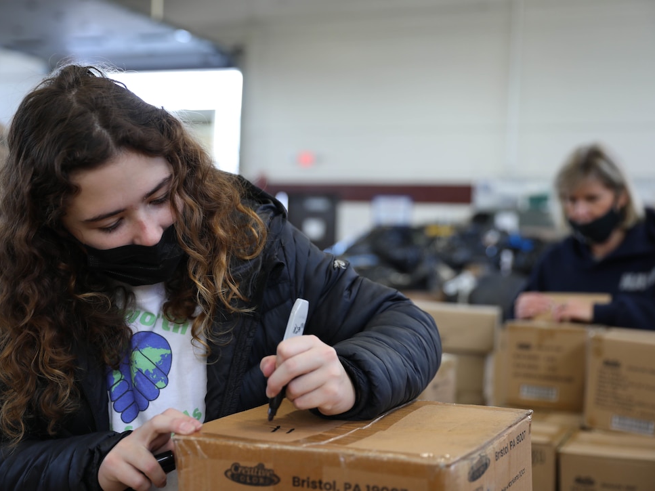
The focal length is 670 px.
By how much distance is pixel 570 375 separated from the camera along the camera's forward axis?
2.13 meters

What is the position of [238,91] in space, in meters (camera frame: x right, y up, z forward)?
(-1.00, 1.73, 7.51)

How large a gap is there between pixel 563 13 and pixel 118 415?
6.29 meters

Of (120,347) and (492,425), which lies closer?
(492,425)

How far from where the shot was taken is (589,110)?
6215 mm

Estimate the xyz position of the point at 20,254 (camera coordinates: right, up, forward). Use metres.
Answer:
(-0.51, -0.01, 1.10)

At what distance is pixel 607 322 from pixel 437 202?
4457 mm

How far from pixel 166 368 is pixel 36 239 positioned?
1.02 feet

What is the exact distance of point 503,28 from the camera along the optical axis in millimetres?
6488

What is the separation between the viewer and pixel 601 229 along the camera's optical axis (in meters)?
2.59

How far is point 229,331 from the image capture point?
1.08 meters

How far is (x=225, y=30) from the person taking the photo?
765cm

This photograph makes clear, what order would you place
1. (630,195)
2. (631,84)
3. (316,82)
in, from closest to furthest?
(630,195) < (631,84) < (316,82)

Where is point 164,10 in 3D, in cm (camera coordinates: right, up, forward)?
(-195, 280, 797)

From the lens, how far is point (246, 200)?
124 cm

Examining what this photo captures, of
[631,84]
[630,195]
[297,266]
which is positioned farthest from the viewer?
[631,84]

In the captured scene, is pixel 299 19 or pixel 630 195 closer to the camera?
pixel 630 195

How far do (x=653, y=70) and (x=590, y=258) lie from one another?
13.7 feet

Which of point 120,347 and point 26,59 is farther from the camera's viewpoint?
point 26,59

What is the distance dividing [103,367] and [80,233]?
222mm

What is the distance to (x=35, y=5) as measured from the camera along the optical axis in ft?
19.6

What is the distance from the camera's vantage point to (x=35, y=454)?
980 millimetres

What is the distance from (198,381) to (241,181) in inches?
15.3
